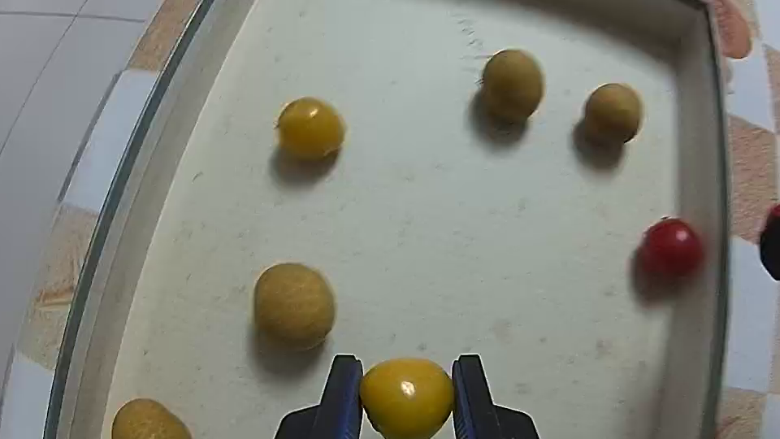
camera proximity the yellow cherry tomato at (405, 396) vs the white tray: yellow cherry tomato
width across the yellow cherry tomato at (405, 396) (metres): 0.021
